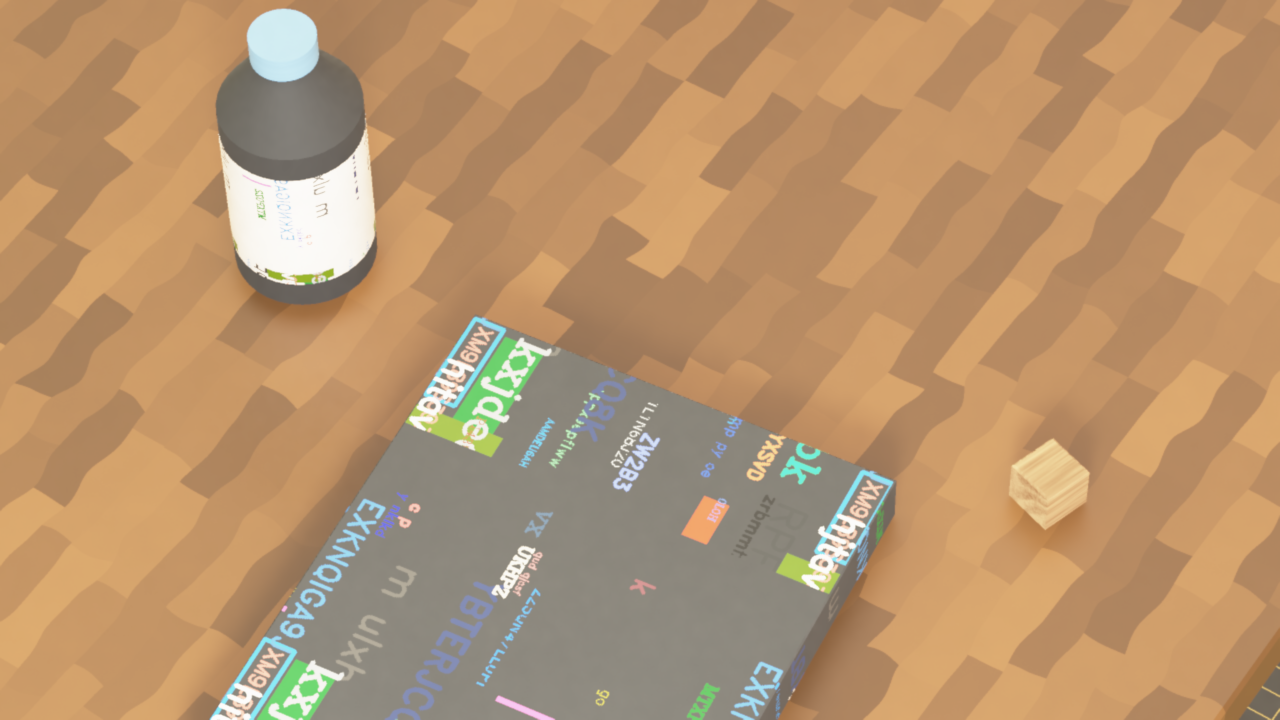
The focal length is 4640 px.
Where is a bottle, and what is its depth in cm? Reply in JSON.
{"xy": [296, 165], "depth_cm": 201.6}
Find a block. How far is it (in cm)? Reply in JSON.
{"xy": [1049, 483], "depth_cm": 200.0}
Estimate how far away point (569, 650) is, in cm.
194.8
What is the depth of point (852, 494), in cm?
199.4
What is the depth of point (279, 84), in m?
2.001
